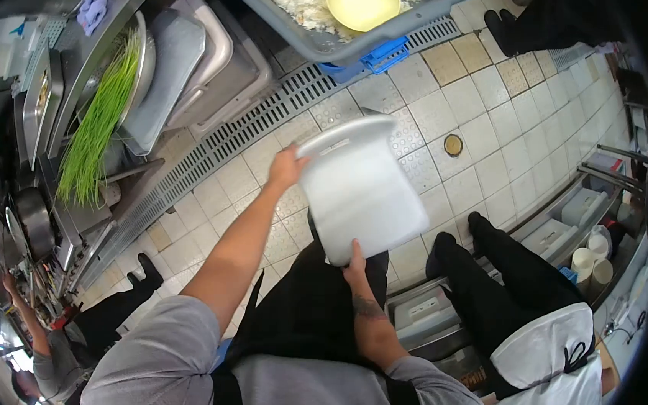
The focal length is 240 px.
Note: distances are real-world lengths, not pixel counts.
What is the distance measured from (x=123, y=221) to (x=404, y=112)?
84.03 inches

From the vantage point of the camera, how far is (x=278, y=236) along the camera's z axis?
1.285 metres

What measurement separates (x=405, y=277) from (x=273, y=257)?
2.551ft

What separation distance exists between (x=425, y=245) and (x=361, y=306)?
85.9cm

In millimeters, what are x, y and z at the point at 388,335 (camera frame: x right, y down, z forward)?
(126, 250, 383)

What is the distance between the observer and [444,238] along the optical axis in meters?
1.133

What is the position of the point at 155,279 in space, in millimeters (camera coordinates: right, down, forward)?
(-1334, 624, 1469)

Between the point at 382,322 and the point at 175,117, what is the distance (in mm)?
662

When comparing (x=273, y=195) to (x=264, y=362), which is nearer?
(x=264, y=362)

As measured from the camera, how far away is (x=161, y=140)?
1.193m

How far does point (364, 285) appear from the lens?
22.20 inches

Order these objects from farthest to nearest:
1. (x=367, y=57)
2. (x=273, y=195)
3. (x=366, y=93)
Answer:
1. (x=366, y=93)
2. (x=367, y=57)
3. (x=273, y=195)

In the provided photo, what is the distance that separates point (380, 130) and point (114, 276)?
9.801ft

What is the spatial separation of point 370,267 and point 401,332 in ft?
1.485

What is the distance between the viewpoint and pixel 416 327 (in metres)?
0.879

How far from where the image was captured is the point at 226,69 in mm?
666

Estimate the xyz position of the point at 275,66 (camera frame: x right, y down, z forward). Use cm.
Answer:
(-22.2, -65.7, 98.6)

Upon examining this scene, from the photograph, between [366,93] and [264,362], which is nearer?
[264,362]

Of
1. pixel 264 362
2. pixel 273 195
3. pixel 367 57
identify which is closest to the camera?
pixel 264 362

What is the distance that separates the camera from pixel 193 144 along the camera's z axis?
3.867ft

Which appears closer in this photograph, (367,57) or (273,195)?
(273,195)

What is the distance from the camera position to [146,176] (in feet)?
4.099

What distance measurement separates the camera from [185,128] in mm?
1157
